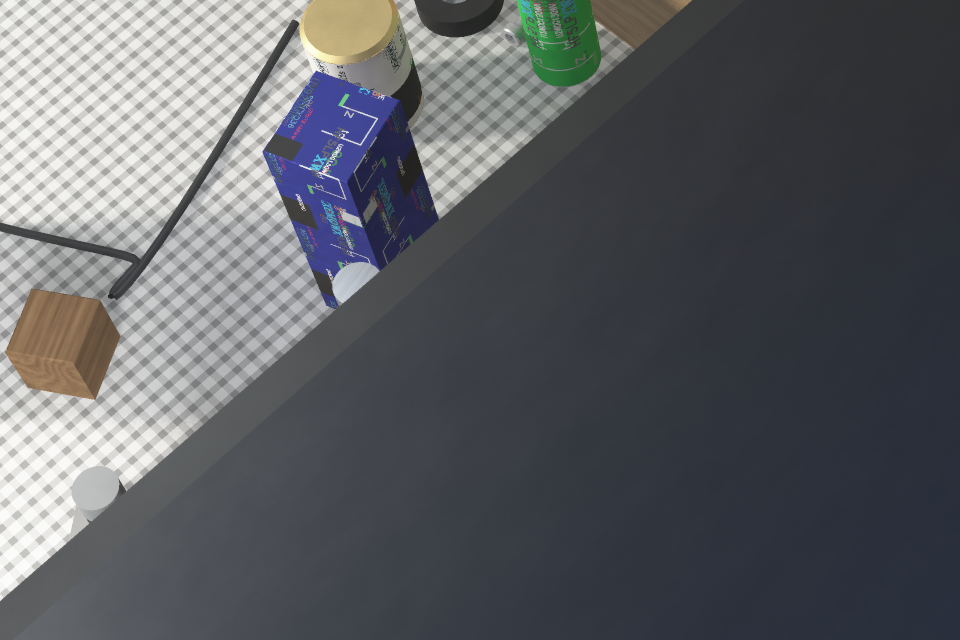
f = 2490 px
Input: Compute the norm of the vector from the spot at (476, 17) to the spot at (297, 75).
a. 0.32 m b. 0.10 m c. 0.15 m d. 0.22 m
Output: c
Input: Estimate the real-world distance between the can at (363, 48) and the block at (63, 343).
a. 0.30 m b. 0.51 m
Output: a
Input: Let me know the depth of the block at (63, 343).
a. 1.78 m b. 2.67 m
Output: a
